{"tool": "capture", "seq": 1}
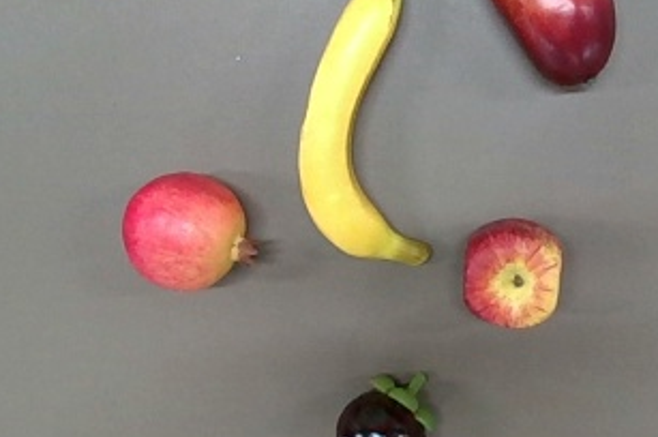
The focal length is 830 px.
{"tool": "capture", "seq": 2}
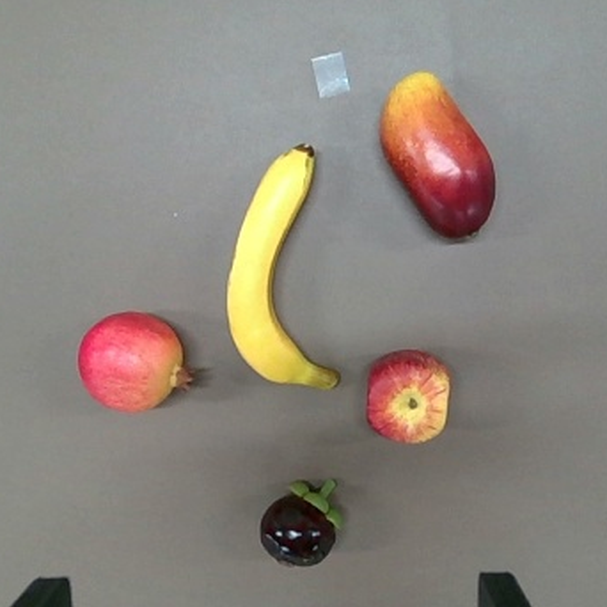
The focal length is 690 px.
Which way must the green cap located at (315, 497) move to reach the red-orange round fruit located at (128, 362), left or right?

Left.

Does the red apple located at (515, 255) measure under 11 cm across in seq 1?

Yes.

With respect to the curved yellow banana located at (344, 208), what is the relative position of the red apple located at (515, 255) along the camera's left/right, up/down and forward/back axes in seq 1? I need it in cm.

Right 10.7 cm, down 2.8 cm and back 3.1 cm.

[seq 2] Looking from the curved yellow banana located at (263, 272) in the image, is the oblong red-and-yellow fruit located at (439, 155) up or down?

Up.

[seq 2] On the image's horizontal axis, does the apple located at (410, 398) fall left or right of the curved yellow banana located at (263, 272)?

Right.

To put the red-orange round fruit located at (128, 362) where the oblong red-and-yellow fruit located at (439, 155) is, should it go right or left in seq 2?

Right.

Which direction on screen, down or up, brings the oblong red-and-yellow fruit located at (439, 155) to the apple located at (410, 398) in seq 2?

Down.

